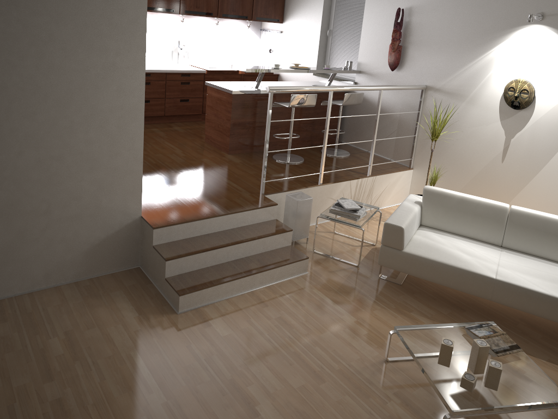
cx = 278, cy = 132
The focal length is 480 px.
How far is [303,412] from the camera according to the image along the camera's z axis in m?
2.66

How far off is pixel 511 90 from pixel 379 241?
2.07m

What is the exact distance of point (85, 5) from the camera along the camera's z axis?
10.7 feet

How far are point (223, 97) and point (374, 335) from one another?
11.0 ft

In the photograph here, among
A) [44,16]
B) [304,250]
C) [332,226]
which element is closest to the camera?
[44,16]

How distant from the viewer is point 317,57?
728 centimetres

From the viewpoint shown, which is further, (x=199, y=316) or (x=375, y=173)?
(x=375, y=173)

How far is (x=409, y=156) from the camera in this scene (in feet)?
19.7

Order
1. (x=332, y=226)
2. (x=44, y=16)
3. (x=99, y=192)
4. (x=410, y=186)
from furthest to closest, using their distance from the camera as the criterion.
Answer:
(x=410, y=186)
(x=332, y=226)
(x=99, y=192)
(x=44, y=16)

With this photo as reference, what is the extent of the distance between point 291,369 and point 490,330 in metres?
1.29

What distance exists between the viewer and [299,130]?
641 cm

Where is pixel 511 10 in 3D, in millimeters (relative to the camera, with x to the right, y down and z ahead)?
(2368, -1251, 4862)

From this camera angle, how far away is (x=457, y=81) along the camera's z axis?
541 centimetres

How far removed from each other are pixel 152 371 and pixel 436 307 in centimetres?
222

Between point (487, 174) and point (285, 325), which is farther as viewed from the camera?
point (487, 174)

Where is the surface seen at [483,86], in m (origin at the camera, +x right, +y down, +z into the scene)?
(2.21, -0.50, 5.16)

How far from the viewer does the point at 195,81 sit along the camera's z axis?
7.19 meters

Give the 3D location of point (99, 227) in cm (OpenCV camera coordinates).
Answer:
(-139, 73, 370)

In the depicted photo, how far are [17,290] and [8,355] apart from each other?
667 mm

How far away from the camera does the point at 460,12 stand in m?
5.32

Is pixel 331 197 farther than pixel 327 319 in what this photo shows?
Yes

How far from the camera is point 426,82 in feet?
18.8

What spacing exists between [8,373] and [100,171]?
1.40 meters
